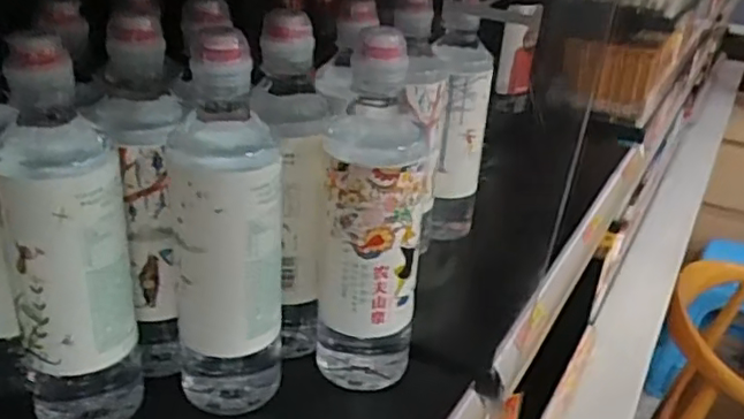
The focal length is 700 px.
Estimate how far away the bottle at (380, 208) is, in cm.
43.2
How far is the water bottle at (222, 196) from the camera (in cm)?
40.1
